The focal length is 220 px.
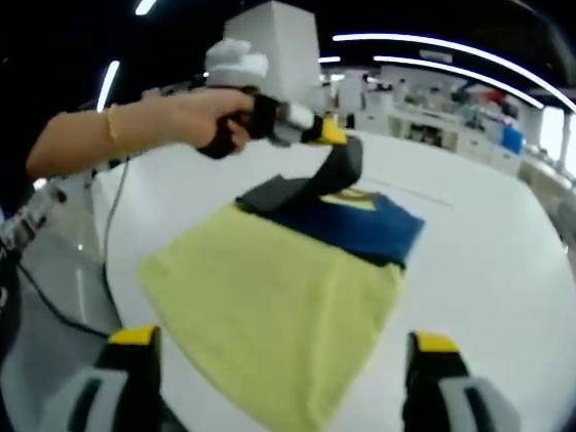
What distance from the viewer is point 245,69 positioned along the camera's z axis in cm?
18.8

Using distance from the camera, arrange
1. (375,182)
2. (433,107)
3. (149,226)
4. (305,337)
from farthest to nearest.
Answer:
1. (433,107)
2. (375,182)
3. (149,226)
4. (305,337)

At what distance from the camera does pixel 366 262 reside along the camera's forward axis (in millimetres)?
282

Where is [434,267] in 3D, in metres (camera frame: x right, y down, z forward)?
(0.218, 0.071, 0.258)

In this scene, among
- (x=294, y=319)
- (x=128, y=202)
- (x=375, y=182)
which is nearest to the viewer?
(x=294, y=319)

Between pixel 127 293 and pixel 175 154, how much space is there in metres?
1.042

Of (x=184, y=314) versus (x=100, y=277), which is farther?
(x=100, y=277)

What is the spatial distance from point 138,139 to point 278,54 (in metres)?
3.005

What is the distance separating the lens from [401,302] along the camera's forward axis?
0.221 meters

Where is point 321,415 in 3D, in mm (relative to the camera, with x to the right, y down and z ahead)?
(32, 171, 125)

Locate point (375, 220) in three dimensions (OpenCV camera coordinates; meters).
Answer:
(0.155, 0.006, 0.361)

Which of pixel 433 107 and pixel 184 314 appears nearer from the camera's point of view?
pixel 184 314

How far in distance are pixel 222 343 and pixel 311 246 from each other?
0.620 ft

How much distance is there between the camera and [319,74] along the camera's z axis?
3001 mm

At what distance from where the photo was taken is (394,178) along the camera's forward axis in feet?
1.739

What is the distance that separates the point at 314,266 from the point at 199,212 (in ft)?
0.959

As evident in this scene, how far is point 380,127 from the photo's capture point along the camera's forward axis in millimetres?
2135

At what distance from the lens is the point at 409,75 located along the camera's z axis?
471.3 cm

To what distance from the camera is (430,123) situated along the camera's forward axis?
1832 mm

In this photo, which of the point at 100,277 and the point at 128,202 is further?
the point at 128,202

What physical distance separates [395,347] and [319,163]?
0.561 m

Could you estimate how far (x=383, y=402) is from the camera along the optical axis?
126 mm

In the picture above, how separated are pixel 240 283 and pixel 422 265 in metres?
0.262
